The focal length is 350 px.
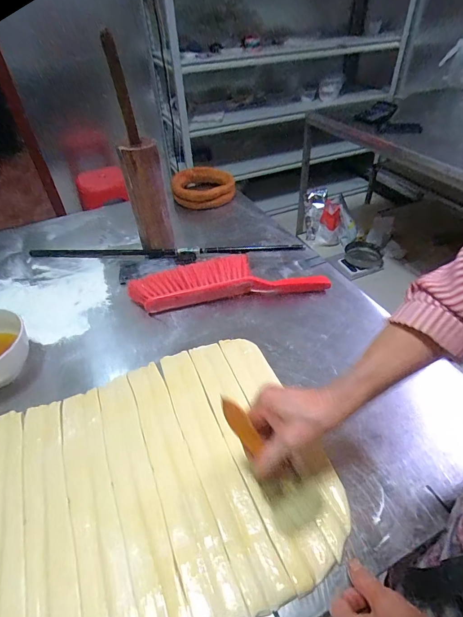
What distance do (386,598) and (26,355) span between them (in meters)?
0.626

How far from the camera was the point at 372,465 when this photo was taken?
437 millimetres

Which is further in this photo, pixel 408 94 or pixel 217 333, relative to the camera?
pixel 408 94

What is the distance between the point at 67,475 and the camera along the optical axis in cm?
45.1

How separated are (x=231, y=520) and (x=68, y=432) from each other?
27.3cm

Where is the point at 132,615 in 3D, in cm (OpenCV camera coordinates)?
(-9.8, 30.6, 33.3)

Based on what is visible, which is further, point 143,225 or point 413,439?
point 143,225

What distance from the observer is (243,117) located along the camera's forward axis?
7.557 ft

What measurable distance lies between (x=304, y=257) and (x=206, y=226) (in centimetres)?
28.0

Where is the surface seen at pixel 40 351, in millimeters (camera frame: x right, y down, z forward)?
(-347, 78, 636)

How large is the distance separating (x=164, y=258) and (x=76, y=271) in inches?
8.22

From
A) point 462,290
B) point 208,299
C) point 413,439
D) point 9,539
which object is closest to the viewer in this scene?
point 462,290

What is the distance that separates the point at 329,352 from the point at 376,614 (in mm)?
355

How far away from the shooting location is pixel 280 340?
1.991ft

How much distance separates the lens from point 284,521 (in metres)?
0.382

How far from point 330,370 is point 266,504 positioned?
0.758ft

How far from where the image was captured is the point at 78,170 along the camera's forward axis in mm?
2140

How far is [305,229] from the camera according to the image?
221.2cm

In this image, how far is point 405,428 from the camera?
47.1cm

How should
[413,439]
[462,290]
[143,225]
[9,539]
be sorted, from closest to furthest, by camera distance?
[462,290] → [9,539] → [413,439] → [143,225]

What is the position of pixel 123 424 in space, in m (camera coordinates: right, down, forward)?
(-0.159, 0.171, 0.506)

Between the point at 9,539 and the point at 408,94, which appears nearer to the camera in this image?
the point at 9,539

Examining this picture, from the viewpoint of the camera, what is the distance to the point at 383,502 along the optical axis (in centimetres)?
40.2
